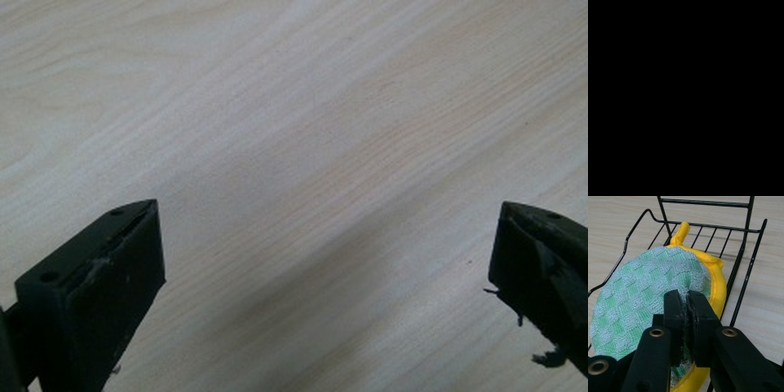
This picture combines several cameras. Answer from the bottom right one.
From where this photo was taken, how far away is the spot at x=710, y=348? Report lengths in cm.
7.9
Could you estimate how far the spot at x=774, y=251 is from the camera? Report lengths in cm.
22.5
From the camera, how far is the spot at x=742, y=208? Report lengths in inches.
10.7
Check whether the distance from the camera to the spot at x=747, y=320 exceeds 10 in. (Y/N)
N.
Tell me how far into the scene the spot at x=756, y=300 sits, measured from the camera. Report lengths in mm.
200
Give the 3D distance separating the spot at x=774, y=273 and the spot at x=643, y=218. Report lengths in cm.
23.0
